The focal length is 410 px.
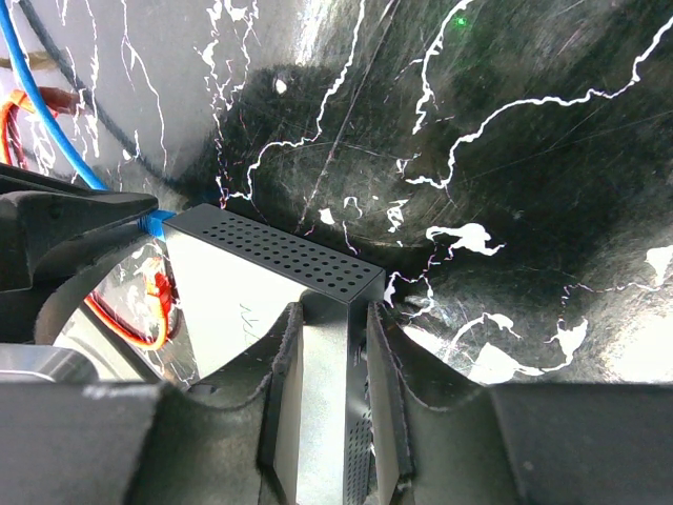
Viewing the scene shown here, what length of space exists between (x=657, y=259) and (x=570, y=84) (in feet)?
0.155

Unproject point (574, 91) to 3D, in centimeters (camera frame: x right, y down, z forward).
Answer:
(5.4, -3.8, 9.4)

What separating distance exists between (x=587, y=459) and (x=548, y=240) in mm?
93

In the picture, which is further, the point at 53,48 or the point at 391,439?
the point at 53,48

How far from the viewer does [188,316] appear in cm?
20.5

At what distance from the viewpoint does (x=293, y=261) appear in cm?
15.4

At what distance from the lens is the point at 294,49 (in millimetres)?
133

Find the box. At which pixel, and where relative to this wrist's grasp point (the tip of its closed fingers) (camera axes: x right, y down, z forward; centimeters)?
[263,284], offset (-2.7, -0.9, 0.7)

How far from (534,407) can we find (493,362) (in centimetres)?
11.7

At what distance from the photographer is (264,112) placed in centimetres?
15.2

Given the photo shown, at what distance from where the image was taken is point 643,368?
0.113 metres

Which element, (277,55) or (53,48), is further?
(53,48)

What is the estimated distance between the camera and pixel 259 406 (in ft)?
0.204

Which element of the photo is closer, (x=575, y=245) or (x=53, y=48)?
(x=575, y=245)

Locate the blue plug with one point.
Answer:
(158, 221)

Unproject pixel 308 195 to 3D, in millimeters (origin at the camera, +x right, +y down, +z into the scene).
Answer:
(-12, -24, 158)

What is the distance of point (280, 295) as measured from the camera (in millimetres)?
153

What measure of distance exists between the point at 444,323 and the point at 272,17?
0.118 meters

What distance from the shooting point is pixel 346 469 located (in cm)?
19.0
